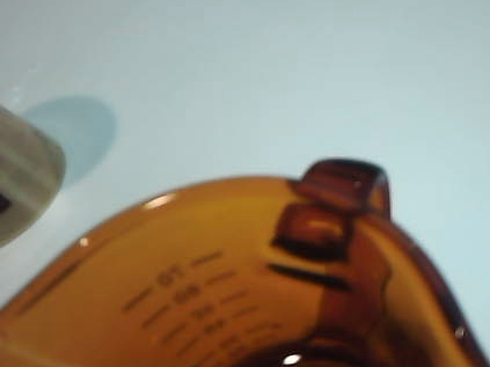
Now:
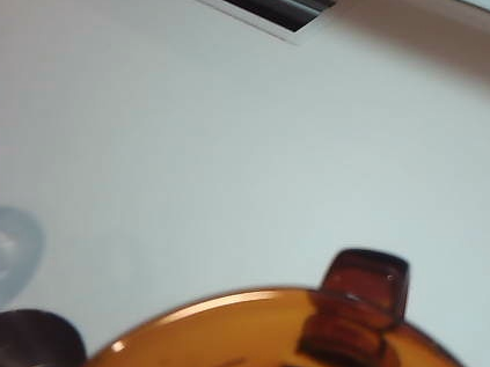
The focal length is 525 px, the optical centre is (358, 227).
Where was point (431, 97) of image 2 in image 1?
out of view
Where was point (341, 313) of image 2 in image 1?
on the gripper
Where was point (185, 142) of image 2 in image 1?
out of view
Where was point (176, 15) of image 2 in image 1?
out of view
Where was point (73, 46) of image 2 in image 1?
out of view
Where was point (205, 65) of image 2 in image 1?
out of view
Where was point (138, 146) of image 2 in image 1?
out of view
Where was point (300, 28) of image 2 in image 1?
out of view
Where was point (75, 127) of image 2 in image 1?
out of view
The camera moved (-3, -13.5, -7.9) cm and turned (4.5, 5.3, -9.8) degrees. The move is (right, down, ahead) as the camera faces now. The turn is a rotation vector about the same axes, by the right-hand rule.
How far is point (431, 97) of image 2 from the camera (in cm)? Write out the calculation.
Match in image 1: out of view, so can't triangulate
Depth ≈ 42.0 cm
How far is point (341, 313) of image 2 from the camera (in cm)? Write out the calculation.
Match in image 1: it moves with the camera, so can't triangulate
Depth ≈ 7.2 cm
